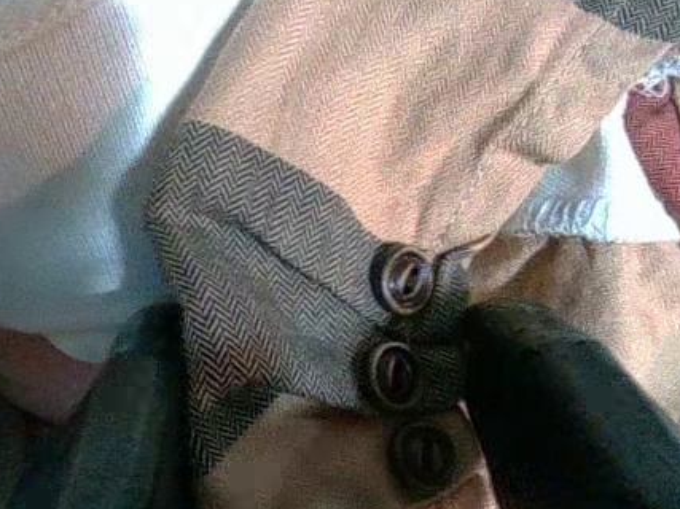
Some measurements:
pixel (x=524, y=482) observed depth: 8.1 cm.
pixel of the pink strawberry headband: Not in the image.
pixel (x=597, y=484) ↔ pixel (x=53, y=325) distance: 7.6 cm.
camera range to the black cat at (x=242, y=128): Not in the image.
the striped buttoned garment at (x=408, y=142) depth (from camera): 9.4 cm.
